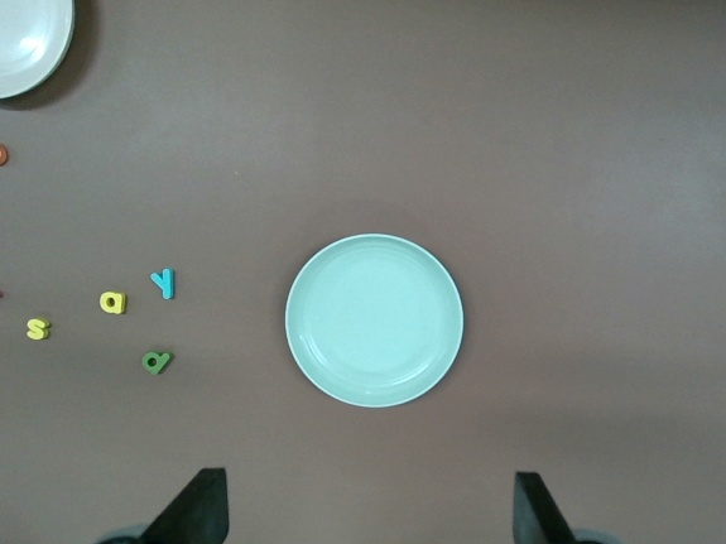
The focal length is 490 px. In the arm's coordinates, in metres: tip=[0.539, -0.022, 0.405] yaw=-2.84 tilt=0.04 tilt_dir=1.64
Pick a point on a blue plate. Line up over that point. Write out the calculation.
Blue plate: pixel (374, 309)
Going straight down, the gripper lands at: (397, 304)
Gap right in the image ≈ -0.027 m
Gap up in the image ≈ -0.006 m
Image right, in the arm's axes = (cos(yaw), sin(yaw)) = (cos(-2.84), sin(-2.84)) = (-0.955, -0.297)
Image up, in the arm's axes = (-sin(yaw), cos(yaw)) = (0.297, -0.955)
Move = gap right * image right + gap up * image up = -0.027 * (-0.955, -0.297) + (-0.006) * (0.297, -0.955) = (0.024, 0.014) m
Goal = tip + move = (0.539, -0.022) + (0.024, 0.014) = (0.563, -0.008) m
Length of the move = sqrt(0.024^2 + 0.014^2) = 0.028 m
Lined up already (within 0.02 m)? 0.028 >= 0.02, so no
